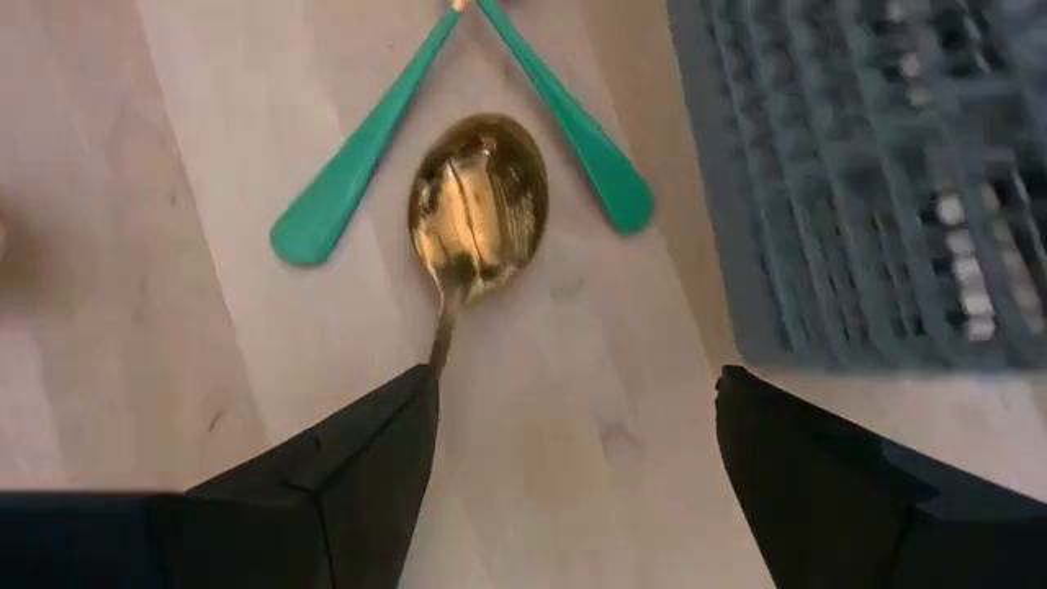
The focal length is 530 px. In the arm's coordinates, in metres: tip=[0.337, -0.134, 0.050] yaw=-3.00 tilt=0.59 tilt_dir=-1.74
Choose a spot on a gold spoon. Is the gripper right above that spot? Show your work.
Gold spoon: pixel (473, 200)
Spot straight below the gripper: (528, 390)
Gap right in the image ≈ -0.019 m
Gap up in the image ≈ 0.054 m
Image right, in the arm's axes = (cos(yaw), sin(yaw)) = (cos(-3.00), sin(-3.00)) = (-0.990, -0.141)
Image up, in the arm's axes = (-sin(yaw), cos(yaw)) = (0.141, -0.990)
Move = gap right × image right + gap up × image up = -0.019 × (-0.990, -0.141) + 0.054 × (0.141, -0.990) = (0.026, -0.051) m
Target = tip + move = (0.337, -0.134) + (0.026, -0.051) = (0.363, -0.185) m
Length of the move = √(0.026² + (-0.051)²) = 0.057 m
Lined up (within 0.02 m)? 0.057 ≥ 0.02, so no
